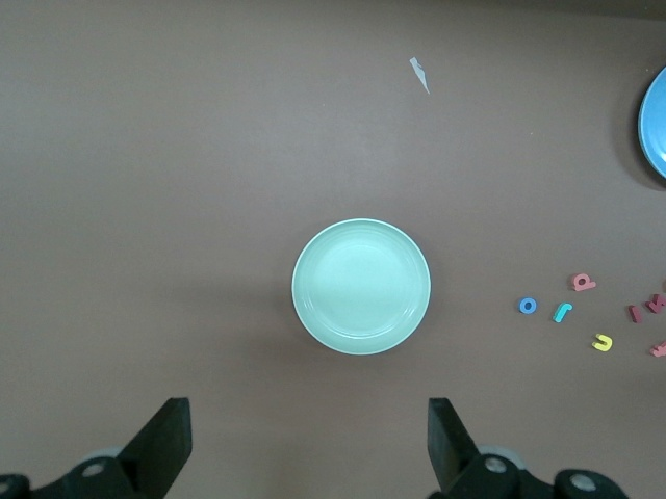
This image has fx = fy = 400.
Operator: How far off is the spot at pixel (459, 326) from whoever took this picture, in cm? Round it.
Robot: 61cm
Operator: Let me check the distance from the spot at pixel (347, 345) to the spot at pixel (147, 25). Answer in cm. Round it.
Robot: 53cm
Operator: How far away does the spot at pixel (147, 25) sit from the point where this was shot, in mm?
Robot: 552mm
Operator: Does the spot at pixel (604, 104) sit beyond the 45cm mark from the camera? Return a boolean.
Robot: true
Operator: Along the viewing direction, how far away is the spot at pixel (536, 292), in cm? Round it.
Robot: 61cm
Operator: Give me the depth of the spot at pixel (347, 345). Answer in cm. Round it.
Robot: 59cm
